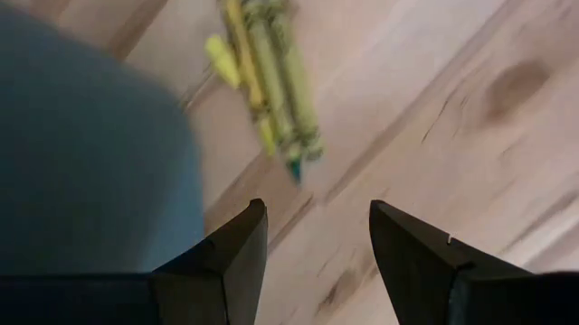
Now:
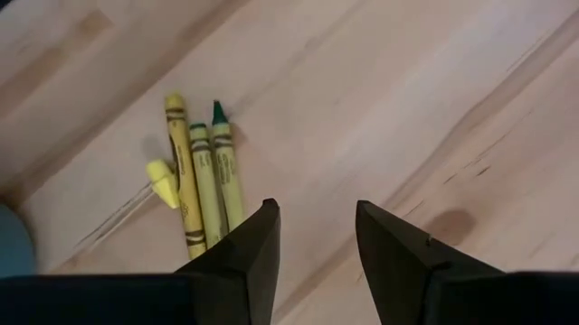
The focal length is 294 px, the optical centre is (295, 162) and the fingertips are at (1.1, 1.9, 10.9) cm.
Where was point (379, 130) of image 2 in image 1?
out of view
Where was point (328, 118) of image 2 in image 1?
out of view
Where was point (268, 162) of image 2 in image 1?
[325, 29]
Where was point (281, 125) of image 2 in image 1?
out of view
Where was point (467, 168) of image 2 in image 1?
[546, 12]
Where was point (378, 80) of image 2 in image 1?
out of view
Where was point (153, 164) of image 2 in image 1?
[211, 42]
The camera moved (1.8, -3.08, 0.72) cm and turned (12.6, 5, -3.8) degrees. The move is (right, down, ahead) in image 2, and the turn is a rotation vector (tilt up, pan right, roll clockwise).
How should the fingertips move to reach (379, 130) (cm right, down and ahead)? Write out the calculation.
Same point in image 1: out of view, so can't triangulate
Depth by eye ≈ 14.5 cm
Right of the camera = (x − centre x) × depth ÷ focal length = (379 − 295) × 14.5 ÷ 294 = 4.1 cm
Down from the camera = (y − centre y) × depth ÷ focal length = (130 − 162) × 14.5 ÷ 294 = -1.6 cm
Offset = (right, down, depth) − fingertips = (4.1, -1.6, 14.5) − (1.1, 1.9, 10.9) = (3.0, -3.5, 3.6) cm
Between the fingers? no
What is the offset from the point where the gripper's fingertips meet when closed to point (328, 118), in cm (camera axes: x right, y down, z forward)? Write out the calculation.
Same point in image 1: out of view, so can't triangulate
Depth by eye ≈ 14.7 cm
Right of the camera = (x − centre x) × depth ÷ focal length = (328 − 295) × 14.7 ÷ 294 = 1.6 cm
Down from the camera = (y − centre y) × depth ÷ focal length = (118 − 162) × 14.7 ÷ 294 = -2.2 cm
Offset = (right, down, depth) − fingertips = (1.6, -2.2, 14.7) − (1.1, 1.9, 10.9) = (0.5, -4.1, 3.8) cm
Between the fingers? no
